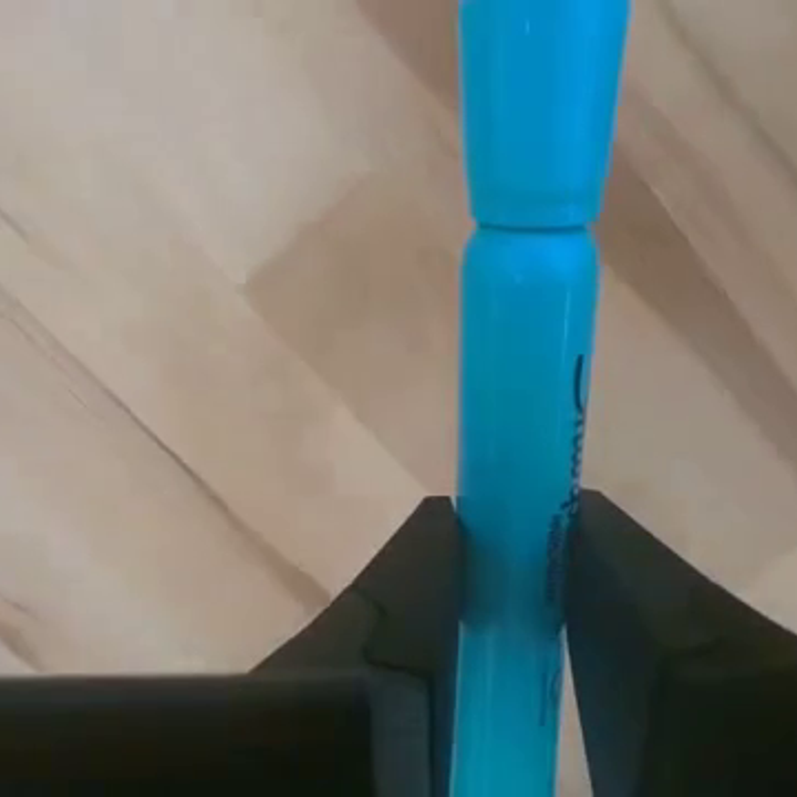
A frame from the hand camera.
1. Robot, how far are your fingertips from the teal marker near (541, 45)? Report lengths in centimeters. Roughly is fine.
7 centimeters
